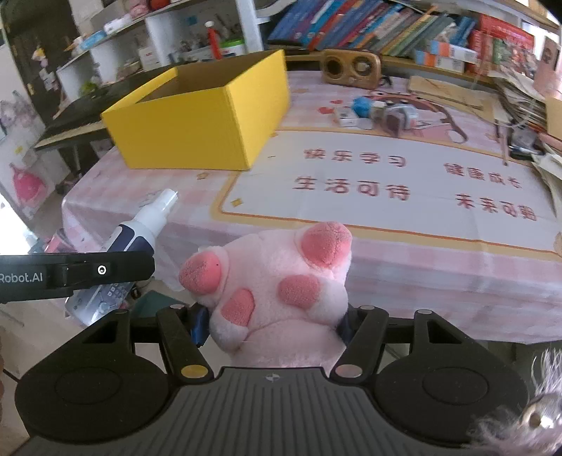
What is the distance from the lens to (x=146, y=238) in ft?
0.544

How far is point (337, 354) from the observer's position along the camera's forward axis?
9.2cm

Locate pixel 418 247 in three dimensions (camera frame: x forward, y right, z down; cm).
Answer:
(22.3, 14.0, 1.3)

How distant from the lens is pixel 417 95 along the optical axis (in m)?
0.451

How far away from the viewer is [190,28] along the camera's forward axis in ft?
2.720

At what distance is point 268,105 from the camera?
0.359 metres

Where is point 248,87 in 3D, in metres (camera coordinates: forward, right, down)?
(0.292, -0.029, -0.183)

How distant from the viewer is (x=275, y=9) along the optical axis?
536 millimetres

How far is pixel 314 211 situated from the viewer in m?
0.273

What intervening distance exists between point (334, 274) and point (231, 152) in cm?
25.7

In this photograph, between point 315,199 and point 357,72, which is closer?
point 315,199

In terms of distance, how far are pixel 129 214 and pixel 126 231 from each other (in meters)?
0.195

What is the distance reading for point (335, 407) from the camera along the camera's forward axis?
4.4 centimetres

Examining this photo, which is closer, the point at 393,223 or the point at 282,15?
the point at 393,223

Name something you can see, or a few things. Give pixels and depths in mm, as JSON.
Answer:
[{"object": "yellow box", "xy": [207, 112], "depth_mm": 277}, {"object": "pink plush paw", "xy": [299, 292], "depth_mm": 96}, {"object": "spray bottle", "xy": [130, 239], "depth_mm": 157}, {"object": "printed desk mat", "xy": [386, 182], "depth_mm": 286}, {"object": "wooden speaker", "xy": [351, 67], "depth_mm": 464}]

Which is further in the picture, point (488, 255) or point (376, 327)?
point (488, 255)

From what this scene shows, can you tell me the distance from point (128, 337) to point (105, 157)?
55.8 centimetres

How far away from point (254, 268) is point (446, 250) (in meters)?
0.208
